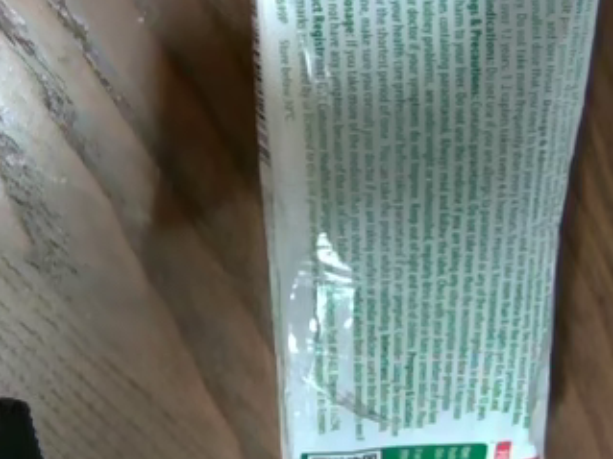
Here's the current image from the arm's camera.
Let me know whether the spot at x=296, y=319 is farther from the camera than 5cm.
yes
